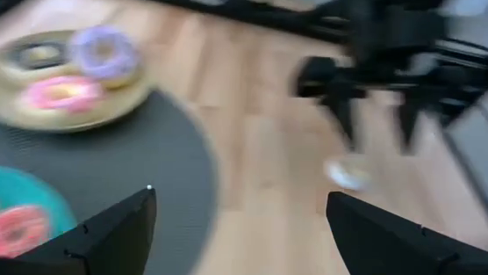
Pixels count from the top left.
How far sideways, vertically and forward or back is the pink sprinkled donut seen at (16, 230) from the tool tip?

To touch the pink sprinkled donut seen at (16, 230), the robot must shift its gripper 0.170 metres to the left, 0.077 metres down and 0.089 metres forward.

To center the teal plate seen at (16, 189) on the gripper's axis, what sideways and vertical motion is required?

To center the teal plate seen at (16, 189) on the tool axis, the gripper moves 0.192 metres to the left and 0.061 metres down.

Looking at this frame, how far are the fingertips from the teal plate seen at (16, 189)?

The gap from the gripper tips to the teal plate is around 0.238 metres.

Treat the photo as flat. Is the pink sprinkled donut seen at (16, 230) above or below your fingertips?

The pink sprinkled donut seen at (16, 230) appears below the fingertips in the photo.

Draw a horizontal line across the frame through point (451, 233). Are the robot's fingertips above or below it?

The robot's fingertips appear above point (451, 233) in the frame.

